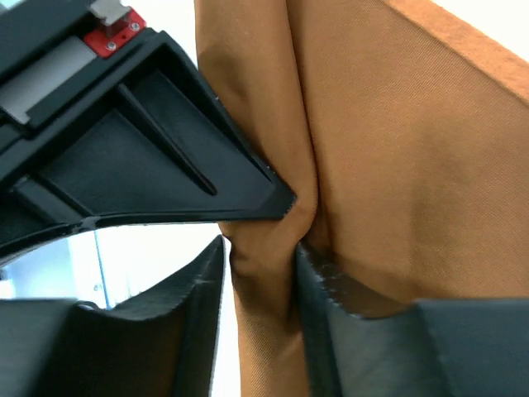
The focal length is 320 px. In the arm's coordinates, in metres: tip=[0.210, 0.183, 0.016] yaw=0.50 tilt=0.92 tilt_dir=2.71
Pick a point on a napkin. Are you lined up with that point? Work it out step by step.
Napkin: pixel (397, 165)
Where the gripper would land if it went straight down: (258, 244)
Error right in the image: about 0.055 m
Error up in the image: about 0.037 m
Image right, in the arm's axes = (cos(yaw), sin(yaw)) = (cos(0.50), sin(0.50)) = (0.878, 0.479)
Image up, in the arm's axes = (-sin(yaw), cos(yaw)) = (-0.479, 0.878)
Move = error right * image right + error up * image up = 0.055 * (0.878, 0.479) + 0.037 * (-0.479, 0.878) = (0.031, 0.059) m
Target = tip + move = (0.210, 0.183) + (0.031, 0.059) = (0.241, 0.242) m
Distance to move = sqrt(0.031^2 + 0.059^2) = 0.067 m
Lined up (within 0.02 m)? 0.067 >= 0.02, so no
